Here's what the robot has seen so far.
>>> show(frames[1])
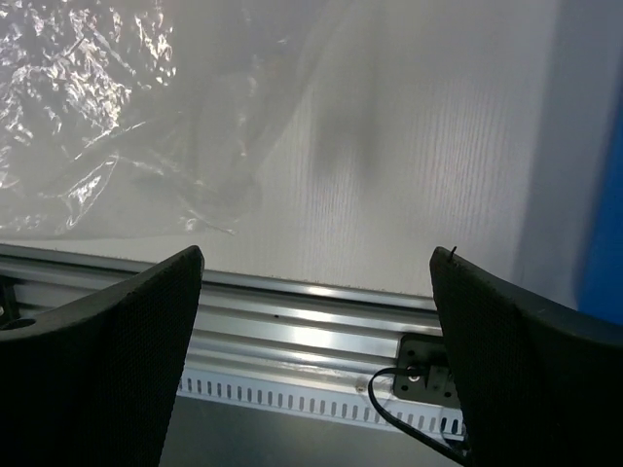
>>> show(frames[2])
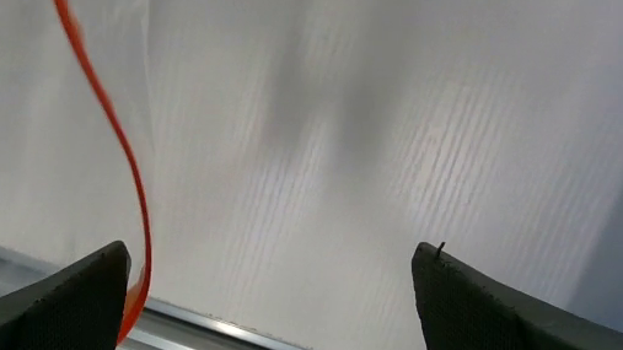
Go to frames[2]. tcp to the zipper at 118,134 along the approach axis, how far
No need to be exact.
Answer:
15 centimeters.
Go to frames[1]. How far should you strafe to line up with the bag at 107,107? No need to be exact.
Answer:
Probably 18 centimeters left.
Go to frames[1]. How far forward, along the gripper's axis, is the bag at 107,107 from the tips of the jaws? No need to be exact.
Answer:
Roughly 22 centimeters.
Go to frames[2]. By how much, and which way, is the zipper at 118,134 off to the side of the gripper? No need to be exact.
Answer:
Around 9 centimeters left.
